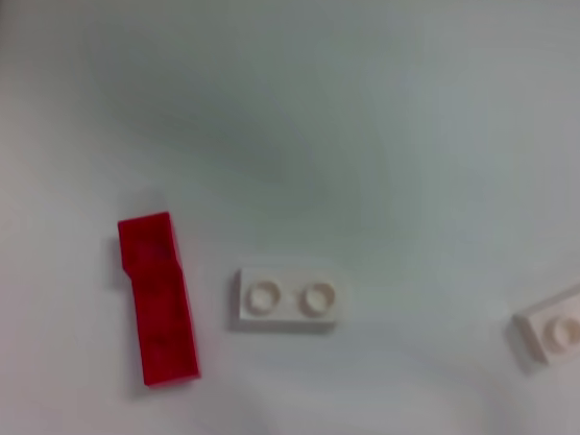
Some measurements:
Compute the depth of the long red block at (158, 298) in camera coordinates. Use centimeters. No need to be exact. 19cm
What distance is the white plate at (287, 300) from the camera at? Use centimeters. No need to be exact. 18cm
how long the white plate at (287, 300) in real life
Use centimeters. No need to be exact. 3cm
